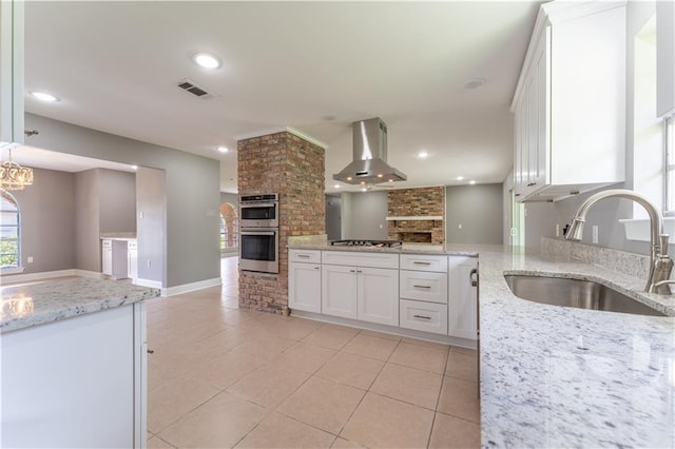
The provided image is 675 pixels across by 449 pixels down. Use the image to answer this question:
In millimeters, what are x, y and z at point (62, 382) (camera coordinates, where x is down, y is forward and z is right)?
(482, 854, -840)

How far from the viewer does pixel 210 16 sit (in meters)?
1.65

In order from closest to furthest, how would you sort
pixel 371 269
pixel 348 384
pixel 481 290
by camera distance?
pixel 481 290 < pixel 348 384 < pixel 371 269

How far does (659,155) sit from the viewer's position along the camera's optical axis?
1329 mm

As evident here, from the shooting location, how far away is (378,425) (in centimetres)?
163

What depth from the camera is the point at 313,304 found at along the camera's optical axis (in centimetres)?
336

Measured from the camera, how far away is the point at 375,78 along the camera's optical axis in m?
2.36

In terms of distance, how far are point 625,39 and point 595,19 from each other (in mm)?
184

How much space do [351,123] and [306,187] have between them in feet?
3.47

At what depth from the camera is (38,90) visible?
8.23 ft

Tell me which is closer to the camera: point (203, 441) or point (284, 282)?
point (203, 441)

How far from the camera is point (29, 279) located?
5.88 metres

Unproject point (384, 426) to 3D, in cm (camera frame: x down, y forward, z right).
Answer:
(117, 162, 27)

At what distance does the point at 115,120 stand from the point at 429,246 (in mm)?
3939

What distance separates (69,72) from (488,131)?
440 centimetres

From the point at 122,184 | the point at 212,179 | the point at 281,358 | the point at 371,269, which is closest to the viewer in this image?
the point at 281,358

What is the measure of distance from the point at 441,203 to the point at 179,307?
7376mm

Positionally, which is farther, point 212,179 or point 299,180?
point 212,179

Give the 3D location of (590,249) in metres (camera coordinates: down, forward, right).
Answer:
(0.17, 1.87, 1.69)

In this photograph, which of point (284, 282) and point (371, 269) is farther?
point (284, 282)

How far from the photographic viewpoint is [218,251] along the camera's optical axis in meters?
5.28

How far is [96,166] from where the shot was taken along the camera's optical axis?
236 inches

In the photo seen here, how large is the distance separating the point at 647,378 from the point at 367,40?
2.06 meters
